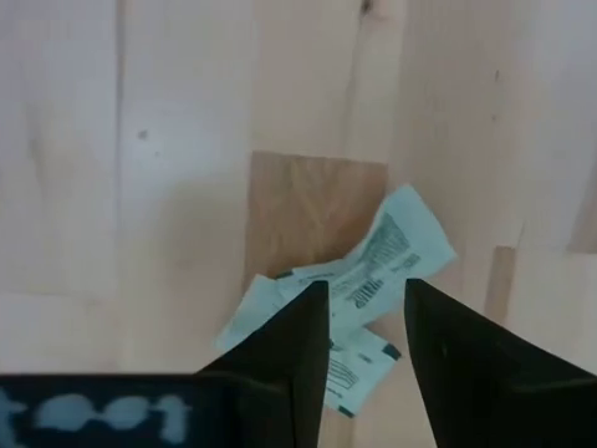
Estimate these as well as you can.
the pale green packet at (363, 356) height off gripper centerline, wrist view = 4.3 cm down
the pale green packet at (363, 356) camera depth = 15.4 cm
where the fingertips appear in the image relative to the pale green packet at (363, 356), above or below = above
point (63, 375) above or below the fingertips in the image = below
